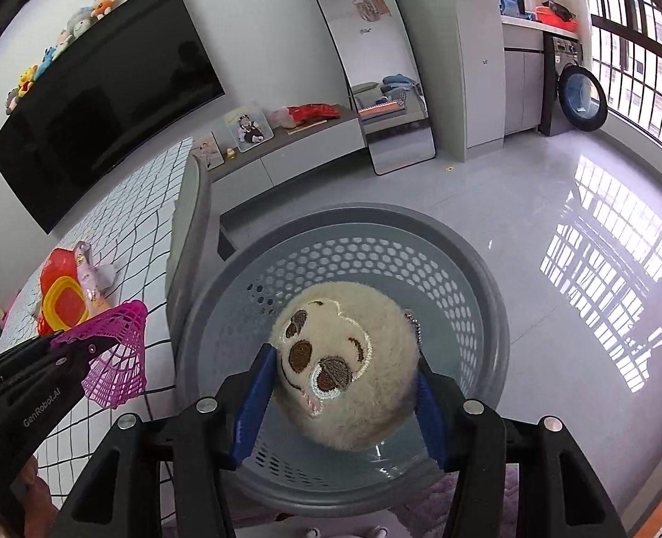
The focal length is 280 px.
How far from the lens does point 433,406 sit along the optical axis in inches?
2.97

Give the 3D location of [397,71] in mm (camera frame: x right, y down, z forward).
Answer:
(347, -1072, 1221)

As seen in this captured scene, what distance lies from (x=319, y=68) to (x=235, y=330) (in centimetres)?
149.5

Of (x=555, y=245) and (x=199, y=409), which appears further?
(x=555, y=245)

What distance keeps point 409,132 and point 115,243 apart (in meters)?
1.533

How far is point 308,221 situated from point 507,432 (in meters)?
0.253

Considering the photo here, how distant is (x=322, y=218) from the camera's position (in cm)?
28.2

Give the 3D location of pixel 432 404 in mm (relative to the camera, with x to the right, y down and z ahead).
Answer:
(32, 42, 77)

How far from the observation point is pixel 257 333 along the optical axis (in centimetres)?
31.0

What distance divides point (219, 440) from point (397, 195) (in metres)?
1.445

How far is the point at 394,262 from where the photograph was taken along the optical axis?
29.0cm

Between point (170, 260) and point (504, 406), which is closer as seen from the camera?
point (170, 260)

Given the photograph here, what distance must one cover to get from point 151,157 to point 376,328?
1.643 metres

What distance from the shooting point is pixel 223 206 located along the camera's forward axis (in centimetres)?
138.7

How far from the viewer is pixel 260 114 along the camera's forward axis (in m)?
1.306

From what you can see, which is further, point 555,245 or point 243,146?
point 243,146

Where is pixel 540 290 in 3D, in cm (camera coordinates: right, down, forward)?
(78.9, 6.8, 85.0)

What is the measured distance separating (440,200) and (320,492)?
1.364 meters

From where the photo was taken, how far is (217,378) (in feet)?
0.769

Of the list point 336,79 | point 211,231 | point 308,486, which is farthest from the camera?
point 336,79

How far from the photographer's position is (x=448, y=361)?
0.251 metres

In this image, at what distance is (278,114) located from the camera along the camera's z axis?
4.308ft

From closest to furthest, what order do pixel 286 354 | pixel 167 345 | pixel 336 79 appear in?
pixel 286 354 → pixel 167 345 → pixel 336 79
